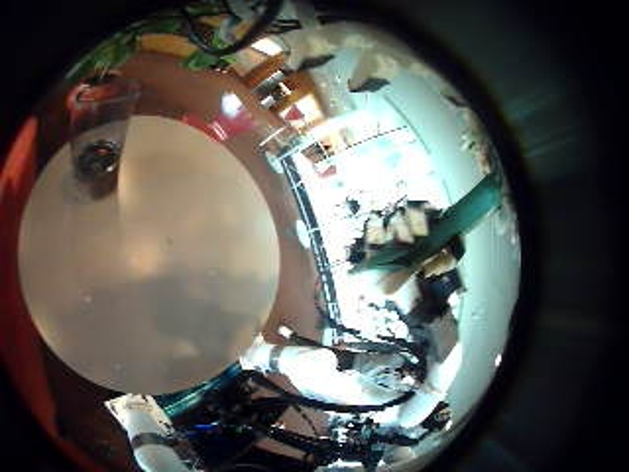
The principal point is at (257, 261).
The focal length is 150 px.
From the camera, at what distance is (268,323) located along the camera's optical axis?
165.3 cm

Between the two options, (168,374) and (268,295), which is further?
(268,295)

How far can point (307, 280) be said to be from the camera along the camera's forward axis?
2618mm

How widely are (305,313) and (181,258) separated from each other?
2.364 m

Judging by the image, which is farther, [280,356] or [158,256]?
[280,356]

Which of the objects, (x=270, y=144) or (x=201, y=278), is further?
(x=270, y=144)

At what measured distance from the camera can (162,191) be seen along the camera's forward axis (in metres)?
0.335

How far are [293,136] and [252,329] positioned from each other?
4457 mm

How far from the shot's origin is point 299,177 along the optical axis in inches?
114.19

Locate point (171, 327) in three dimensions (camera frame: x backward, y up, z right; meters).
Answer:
(-0.295, -0.153, -0.195)

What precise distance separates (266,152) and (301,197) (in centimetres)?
123.8

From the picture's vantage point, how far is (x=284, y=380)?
159.1cm

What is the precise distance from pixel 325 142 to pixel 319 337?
501.3 cm

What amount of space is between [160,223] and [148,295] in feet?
0.589

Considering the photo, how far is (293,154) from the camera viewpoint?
3.044 meters

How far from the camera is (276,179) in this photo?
2.677 meters

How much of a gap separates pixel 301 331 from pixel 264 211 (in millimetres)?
2067

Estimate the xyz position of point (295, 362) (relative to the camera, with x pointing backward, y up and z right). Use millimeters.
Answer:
(-341, -273, 107)

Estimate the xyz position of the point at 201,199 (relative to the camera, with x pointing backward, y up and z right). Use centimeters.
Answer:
(-42.7, 19.7, -17.3)

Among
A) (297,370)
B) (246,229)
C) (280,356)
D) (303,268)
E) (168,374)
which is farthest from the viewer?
(303,268)

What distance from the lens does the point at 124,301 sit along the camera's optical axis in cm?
23.4

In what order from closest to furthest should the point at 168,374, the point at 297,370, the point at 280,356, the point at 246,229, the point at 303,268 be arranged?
the point at 168,374 → the point at 297,370 → the point at 280,356 → the point at 246,229 → the point at 303,268

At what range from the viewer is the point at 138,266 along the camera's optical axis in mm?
271
